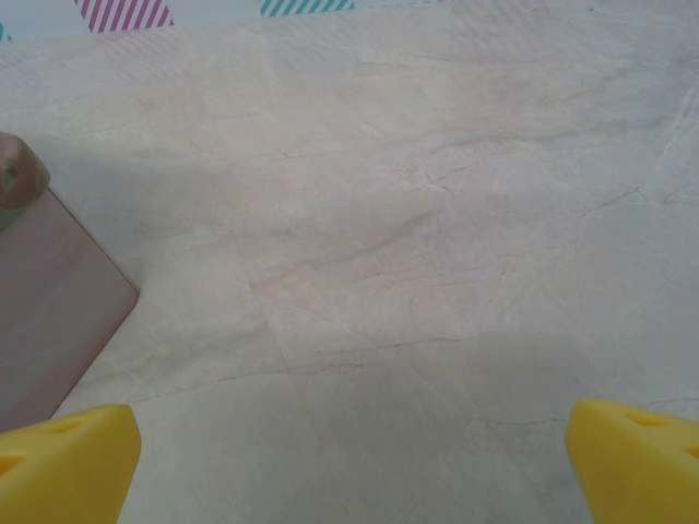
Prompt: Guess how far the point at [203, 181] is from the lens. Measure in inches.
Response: Close to 9.8 in.

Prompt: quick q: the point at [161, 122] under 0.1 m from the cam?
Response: No

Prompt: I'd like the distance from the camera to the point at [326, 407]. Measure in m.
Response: I'd say 0.161 m.

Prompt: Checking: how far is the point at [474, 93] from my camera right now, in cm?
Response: Approximately 27.2 cm.

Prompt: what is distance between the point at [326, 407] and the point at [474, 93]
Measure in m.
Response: Roughly 0.217 m.

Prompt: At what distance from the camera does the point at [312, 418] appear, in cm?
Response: Somewhere near 15.9 cm.

